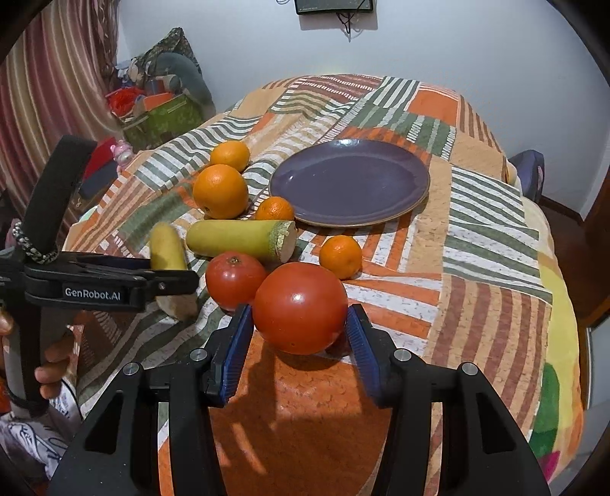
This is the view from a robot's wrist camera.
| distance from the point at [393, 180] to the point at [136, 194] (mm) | 413 |
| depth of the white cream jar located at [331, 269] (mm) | not in view |
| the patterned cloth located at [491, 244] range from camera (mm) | 181 |
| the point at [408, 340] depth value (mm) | 142 |
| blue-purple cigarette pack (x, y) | no blue-purple cigarette pack visible |
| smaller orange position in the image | [229, 155] |
